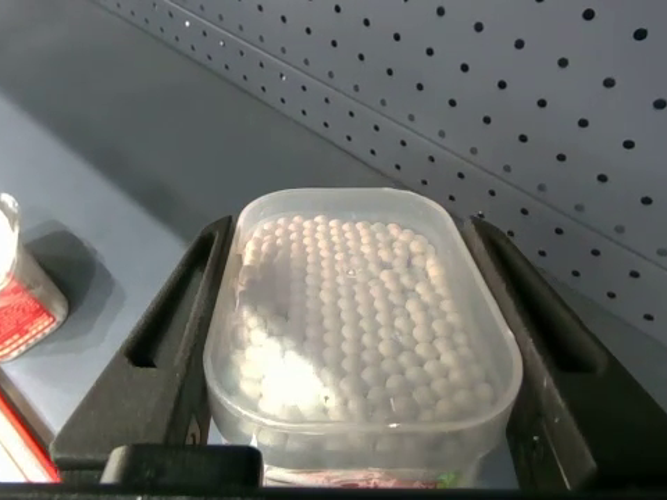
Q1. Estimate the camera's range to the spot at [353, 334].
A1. 10.6cm or so.

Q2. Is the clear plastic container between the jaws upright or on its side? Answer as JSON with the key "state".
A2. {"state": "upright"}

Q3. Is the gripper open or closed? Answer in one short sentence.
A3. The gripper is open, with its jaws apart around a plastic container.

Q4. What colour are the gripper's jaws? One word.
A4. Black

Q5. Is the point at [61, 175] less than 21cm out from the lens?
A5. no

